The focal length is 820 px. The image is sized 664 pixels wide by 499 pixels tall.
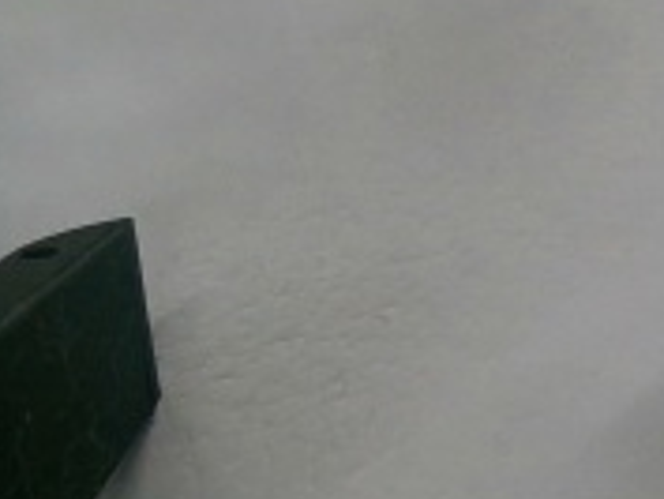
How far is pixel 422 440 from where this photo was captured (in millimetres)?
96

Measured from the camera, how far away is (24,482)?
7.3 cm

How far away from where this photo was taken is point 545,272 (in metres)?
0.103

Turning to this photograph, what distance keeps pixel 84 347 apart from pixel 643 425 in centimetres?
6.2

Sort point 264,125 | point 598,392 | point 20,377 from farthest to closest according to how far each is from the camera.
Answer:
point 264,125, point 598,392, point 20,377

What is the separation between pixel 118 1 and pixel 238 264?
5.0 centimetres

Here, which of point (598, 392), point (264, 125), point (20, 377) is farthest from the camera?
point (264, 125)

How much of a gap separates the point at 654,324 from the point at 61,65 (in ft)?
0.302

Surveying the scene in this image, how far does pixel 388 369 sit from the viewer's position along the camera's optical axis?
0.100 meters

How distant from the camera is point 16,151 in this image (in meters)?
0.122

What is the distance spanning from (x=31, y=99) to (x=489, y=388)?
0.254 ft

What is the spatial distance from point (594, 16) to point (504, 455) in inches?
2.71

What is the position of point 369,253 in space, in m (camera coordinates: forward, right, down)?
(0.108, 0.005, 0.001)

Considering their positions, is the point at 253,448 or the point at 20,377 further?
the point at 253,448

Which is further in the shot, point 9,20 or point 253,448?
point 9,20

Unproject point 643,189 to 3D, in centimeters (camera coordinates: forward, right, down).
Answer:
(10.7, 4.3, -0.8)

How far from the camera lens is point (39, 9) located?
0.133 meters

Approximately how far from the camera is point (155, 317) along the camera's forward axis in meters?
0.107

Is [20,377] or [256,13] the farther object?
[256,13]

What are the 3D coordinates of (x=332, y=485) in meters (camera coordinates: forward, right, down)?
(0.095, 0.000, 0.028)

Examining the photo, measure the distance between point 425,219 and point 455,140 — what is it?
0.013m

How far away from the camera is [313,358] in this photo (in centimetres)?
10.2

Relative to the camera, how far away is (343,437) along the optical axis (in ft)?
0.319
